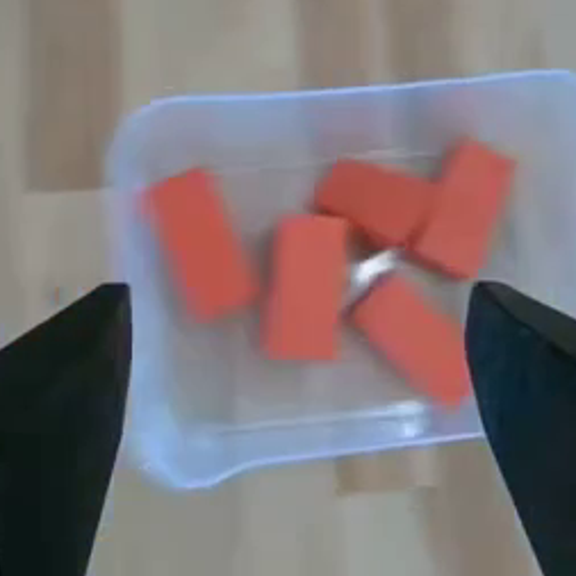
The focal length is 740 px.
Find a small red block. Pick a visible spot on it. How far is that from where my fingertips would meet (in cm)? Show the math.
Where the fingertips would meet: pixel (304, 319), depth ≈ 10.9 cm
Small red block: pixel (474, 187), depth ≈ 33.9 cm
Ahead = object depth − fingertip depth = 33.9 − 10.9 = 23.0 cm
Right of the fingertips ≈ 10.1 cm
Down from the fingertips ≈ -2.1 cm
Distance = √(ahead² + right² + down²) = √(23.0² + 10.1² + (-2.1)²) = 25.2 cm
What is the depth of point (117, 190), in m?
0.272
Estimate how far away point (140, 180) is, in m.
0.321
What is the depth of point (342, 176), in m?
0.345
